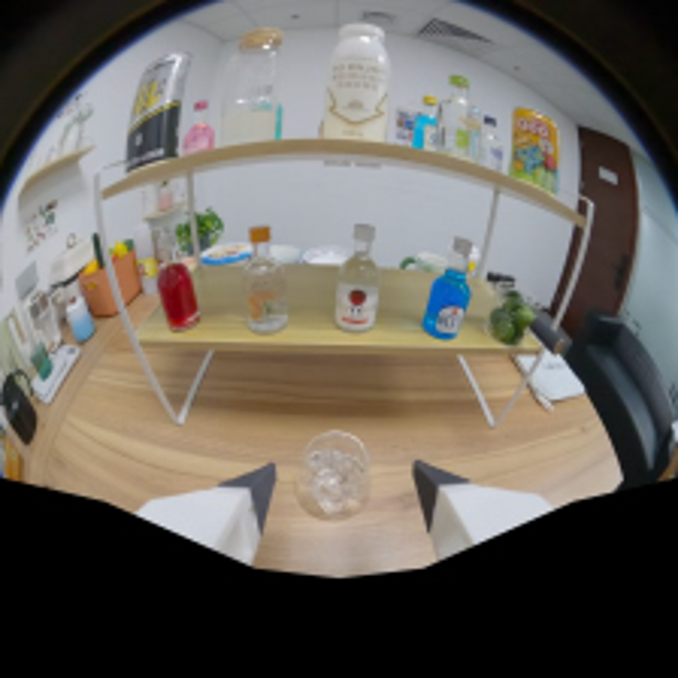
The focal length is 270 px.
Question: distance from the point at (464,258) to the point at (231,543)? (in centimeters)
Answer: roughly 25 centimeters

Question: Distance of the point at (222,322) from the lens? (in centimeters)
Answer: roughly 26 centimeters

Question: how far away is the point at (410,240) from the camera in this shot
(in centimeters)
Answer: roughly 198 centimeters

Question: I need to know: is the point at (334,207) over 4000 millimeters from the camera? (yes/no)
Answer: no

